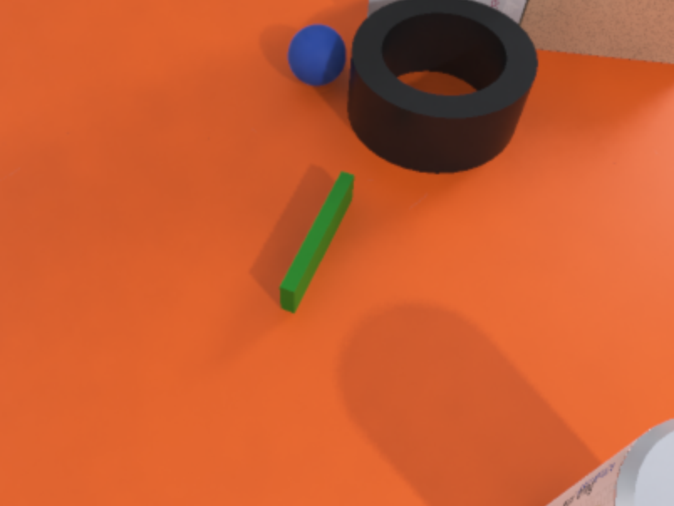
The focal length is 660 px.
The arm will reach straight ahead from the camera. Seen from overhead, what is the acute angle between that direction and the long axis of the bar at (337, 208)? Around 18°
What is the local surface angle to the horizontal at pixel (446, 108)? Around 0°
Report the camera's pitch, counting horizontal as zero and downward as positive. Around 56°
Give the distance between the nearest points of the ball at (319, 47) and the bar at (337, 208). Around 86mm
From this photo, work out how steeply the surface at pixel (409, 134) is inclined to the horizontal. Around 90°
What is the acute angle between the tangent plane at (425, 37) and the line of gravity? Around 0°
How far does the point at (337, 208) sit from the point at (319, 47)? Around 122mm
